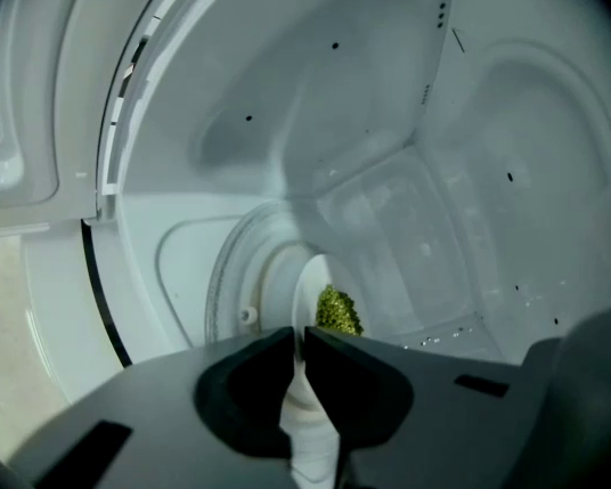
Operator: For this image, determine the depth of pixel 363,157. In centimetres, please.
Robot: 18.1
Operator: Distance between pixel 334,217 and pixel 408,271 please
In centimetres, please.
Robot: 13.8
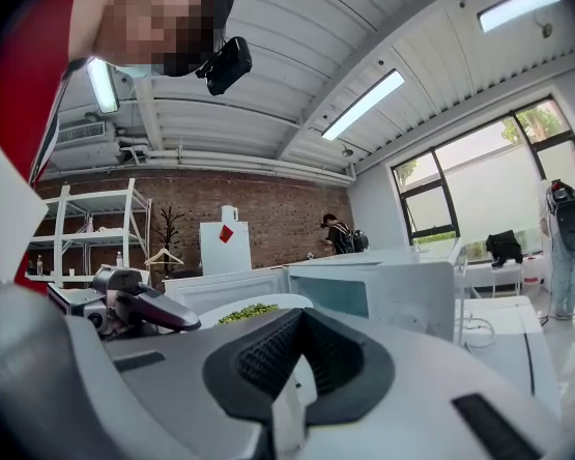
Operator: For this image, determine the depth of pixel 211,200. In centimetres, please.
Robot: 221.8
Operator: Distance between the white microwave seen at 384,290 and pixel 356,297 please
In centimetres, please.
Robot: 42.4
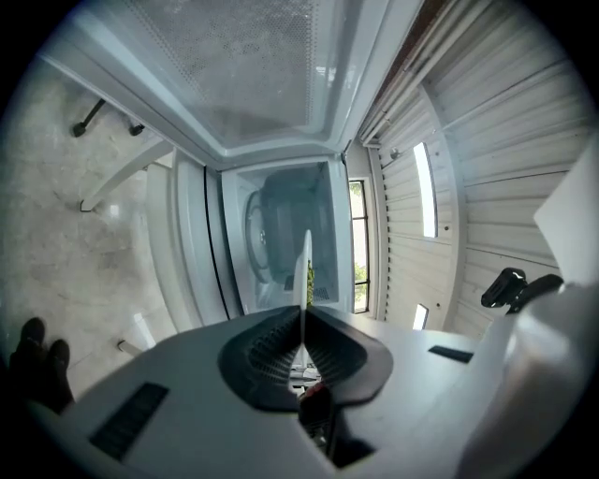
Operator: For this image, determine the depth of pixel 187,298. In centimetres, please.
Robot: 18.6
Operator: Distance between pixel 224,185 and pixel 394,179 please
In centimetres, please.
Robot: 325.4
